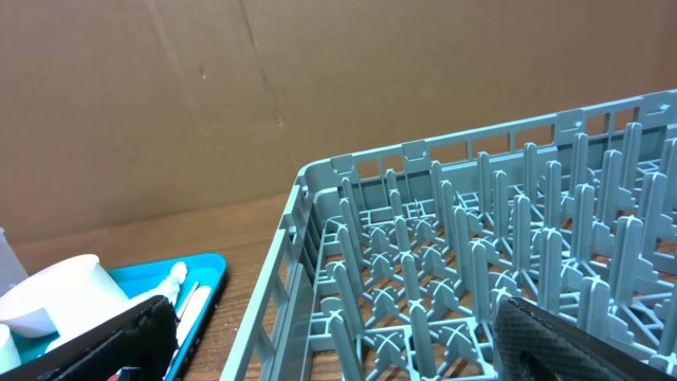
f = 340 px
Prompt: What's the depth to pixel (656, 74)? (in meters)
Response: The depth is 0.521 meters.

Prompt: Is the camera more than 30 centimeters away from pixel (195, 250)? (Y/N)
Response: Y

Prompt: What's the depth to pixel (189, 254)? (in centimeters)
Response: It's about 52.8 centimeters away.

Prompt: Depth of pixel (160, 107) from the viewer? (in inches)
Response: About 23.4 inches.

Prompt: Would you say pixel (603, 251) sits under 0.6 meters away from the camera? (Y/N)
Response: Y

